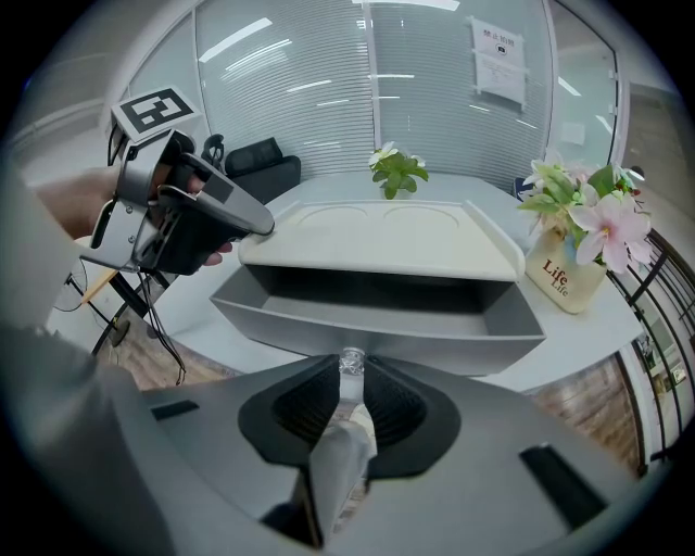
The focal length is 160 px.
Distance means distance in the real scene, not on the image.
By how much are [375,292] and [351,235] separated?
0.214ft

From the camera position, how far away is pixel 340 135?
0.717m

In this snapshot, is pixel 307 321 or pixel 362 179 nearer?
pixel 307 321

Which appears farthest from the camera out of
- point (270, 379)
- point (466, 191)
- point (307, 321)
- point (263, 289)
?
point (466, 191)

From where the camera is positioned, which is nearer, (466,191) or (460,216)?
(460,216)

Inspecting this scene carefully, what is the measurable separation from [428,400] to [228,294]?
0.176 meters

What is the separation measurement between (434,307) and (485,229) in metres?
0.094

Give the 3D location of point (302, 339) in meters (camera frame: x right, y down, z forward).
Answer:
(-0.040, 0.050, 0.122)

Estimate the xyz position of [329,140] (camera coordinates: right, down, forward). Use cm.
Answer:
(-12.6, -74.2, 74.0)

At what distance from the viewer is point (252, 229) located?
0.142m

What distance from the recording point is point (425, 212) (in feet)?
0.584

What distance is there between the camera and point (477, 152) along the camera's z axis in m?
0.663

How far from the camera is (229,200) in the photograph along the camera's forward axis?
4.40 inches

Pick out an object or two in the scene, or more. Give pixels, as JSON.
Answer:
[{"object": "small clear knob", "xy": [350, 362]}]

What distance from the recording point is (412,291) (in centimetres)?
17.0

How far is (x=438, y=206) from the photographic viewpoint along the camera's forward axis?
0.613 feet

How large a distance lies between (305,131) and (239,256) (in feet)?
3.198

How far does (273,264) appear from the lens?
0.133m
